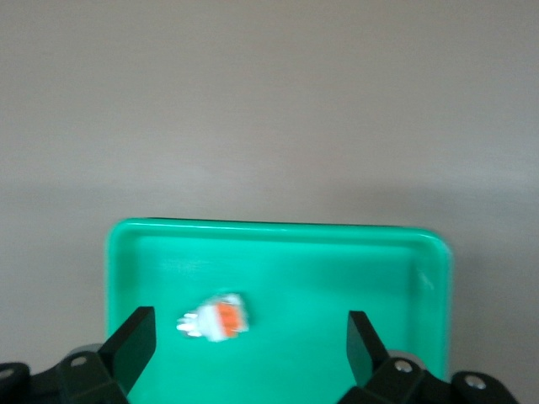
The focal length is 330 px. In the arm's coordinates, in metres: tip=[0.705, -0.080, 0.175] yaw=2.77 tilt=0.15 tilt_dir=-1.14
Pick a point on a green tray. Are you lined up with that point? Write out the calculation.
Green tray: at (300, 275)
Where the gripper would land: (280, 267)
Offset right in the image ≈ 0.019 m
Offset up in the image ≈ -0.009 m
Image right, in the arm's axes = (cos(yaw), sin(yaw)) = (cos(2.77), sin(2.77)) = (-0.932, 0.363)
Image up, in the arm's axes = (-sin(yaw), cos(yaw)) = (-0.363, -0.932)
Move = offset right × image right + offset up × image up = 0.019 × (-0.932, 0.363) + (-0.009) × (-0.363, -0.932) = (-0.014, 0.015) m
Target = tip + move = (0.705, -0.080) + (-0.014, 0.015) = (0.691, -0.065) m
Length of the move = √((-0.014)² + 0.015²) = 0.021 m
Lined up (within 0.02 m)? 0.021 ≥ 0.02, so no
